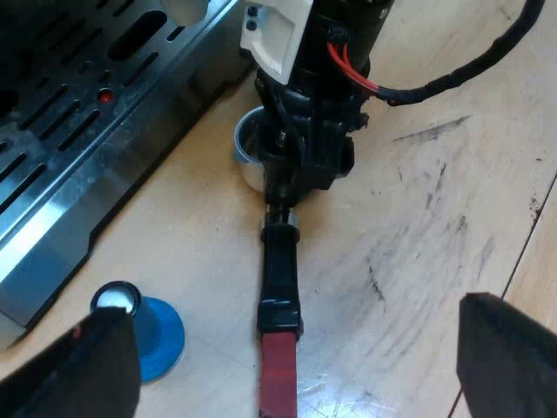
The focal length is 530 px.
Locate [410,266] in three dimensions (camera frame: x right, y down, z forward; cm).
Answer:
(8.3, 2.9, 35.2)

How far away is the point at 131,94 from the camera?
34.4cm

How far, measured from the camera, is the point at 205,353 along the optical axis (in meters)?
0.319

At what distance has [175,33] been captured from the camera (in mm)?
371

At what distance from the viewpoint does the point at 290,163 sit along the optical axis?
0.956ft

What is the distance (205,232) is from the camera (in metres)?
0.359

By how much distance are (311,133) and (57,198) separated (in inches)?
6.03

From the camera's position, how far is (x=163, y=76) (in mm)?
353

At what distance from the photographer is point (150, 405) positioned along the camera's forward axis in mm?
304

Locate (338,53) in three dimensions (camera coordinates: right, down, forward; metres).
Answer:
(0.025, -0.080, 0.250)

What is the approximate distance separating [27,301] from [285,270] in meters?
0.149

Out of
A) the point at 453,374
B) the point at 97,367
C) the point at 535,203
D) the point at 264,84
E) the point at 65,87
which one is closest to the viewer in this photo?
the point at 97,367

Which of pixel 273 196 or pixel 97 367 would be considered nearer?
pixel 97 367

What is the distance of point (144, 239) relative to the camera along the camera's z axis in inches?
13.96

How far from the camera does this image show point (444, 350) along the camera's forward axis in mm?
325

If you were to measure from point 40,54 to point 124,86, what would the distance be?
2.58 inches

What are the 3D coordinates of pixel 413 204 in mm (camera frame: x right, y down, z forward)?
(91, -13, 375)

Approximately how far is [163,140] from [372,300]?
6.96 inches

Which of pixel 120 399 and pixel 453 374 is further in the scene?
pixel 453 374

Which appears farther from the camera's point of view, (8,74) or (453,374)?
(8,74)

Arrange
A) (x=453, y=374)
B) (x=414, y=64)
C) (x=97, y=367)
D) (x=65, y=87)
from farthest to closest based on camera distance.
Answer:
(x=414, y=64), (x=65, y=87), (x=453, y=374), (x=97, y=367)

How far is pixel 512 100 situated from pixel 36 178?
352mm

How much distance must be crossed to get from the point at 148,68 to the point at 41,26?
8.6 centimetres
